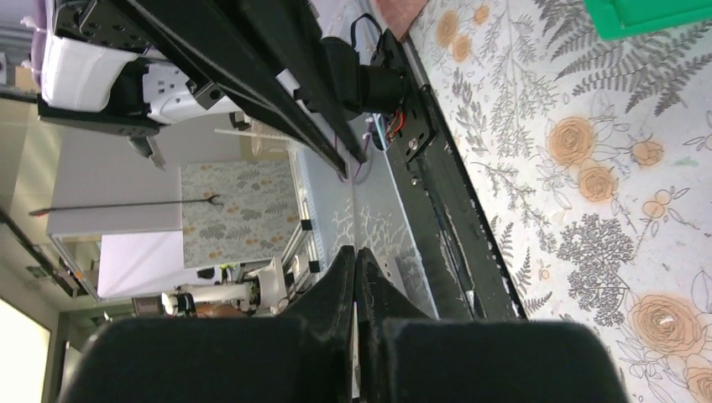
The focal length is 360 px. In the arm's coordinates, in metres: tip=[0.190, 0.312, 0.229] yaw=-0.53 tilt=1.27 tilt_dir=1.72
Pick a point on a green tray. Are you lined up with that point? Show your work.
Green tray: at (653, 18)
Where the gripper would land, going straight down: (653, 225)
Gap right in the picture ≈ 0.014 m
Gap up in the picture ≈ 0.125 m
Picture right, in the arm's axes = (cos(yaw), sin(yaw)) = (cos(-0.53), sin(-0.53)) = (0.863, -0.506)
Picture up, in the arm's axes = (-sin(yaw), cos(yaw)) = (0.506, 0.863)
Move = gap right × picture right + gap up × picture up = 0.014 × (0.863, -0.506) + 0.125 × (0.506, 0.863) = (0.075, 0.101) m
New position = tip + move = (0.190, 0.312) + (0.075, 0.101) = (0.265, 0.413) m
Distance to move = √(0.075² + 0.101²) = 0.126 m
Lined up (within 0.02 m)? 0.126 ≥ 0.02, so no
